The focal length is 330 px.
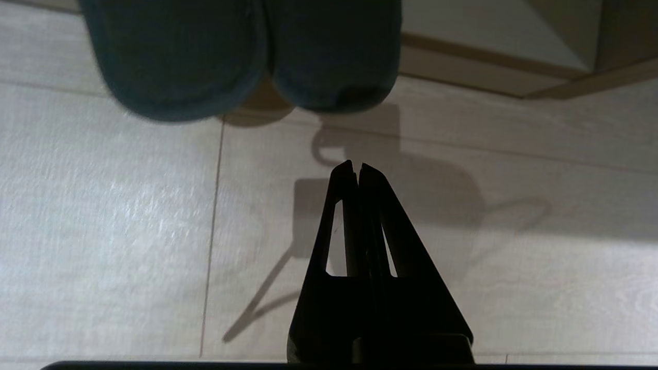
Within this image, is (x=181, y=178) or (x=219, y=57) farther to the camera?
(x=181, y=178)

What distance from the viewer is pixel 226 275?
0.826 feet

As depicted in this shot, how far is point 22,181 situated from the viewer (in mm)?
223

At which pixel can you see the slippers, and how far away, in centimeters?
[205, 55], 15.0 centimeters

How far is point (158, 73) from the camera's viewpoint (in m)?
0.147

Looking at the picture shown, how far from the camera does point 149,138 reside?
0.236 metres

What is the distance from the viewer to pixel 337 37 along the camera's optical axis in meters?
0.170

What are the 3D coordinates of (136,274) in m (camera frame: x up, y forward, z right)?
(-0.065, 0.240, -0.140)

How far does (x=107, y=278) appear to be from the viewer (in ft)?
0.775

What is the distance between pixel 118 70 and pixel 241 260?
0.508 ft

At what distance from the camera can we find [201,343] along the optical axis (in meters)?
0.251

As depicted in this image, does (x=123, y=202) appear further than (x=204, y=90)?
Yes

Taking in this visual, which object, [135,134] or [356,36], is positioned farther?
[135,134]

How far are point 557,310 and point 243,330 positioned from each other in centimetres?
28.9

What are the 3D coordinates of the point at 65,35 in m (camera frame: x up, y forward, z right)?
(0.100, 0.221, -0.176)

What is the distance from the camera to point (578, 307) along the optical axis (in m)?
0.316

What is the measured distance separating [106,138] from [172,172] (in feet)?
0.160

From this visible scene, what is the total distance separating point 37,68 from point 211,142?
4.70 inches
